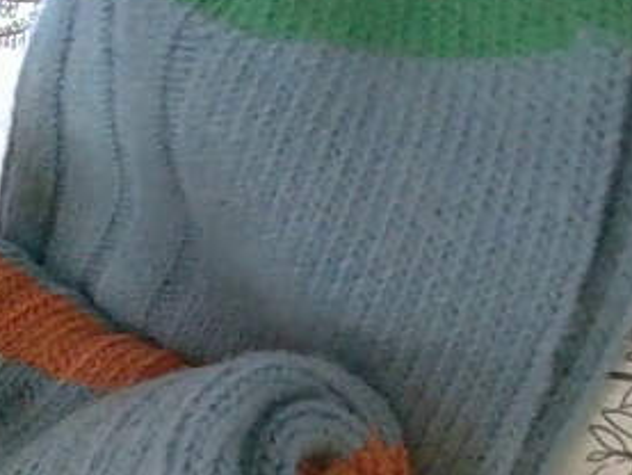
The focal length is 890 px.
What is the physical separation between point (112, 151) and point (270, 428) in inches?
1.72

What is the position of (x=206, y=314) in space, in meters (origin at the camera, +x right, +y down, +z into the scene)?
(-0.013, 0.009, 0.101)

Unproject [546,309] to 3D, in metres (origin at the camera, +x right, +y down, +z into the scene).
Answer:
(0.022, 0.007, 0.086)

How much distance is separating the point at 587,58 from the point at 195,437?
48 millimetres

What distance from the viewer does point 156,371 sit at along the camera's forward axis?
9.9 cm

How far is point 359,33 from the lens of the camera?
87 millimetres

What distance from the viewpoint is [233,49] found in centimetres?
9.0

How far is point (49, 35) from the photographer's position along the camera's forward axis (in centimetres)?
10.9

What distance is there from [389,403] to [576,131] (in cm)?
3.3

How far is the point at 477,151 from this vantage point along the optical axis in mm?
86

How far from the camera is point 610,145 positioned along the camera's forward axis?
3.22 inches

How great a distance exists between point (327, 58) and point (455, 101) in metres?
0.013

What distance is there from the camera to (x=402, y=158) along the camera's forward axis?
88mm

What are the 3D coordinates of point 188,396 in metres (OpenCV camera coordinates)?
(-0.011, 0.013, 0.074)

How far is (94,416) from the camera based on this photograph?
0.265 feet

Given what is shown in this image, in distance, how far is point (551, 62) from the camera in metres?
0.082

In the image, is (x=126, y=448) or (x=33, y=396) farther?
(x=33, y=396)

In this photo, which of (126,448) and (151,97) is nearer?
(126,448)

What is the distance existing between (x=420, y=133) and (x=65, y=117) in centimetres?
4.6

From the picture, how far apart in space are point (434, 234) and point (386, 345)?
0.013 m
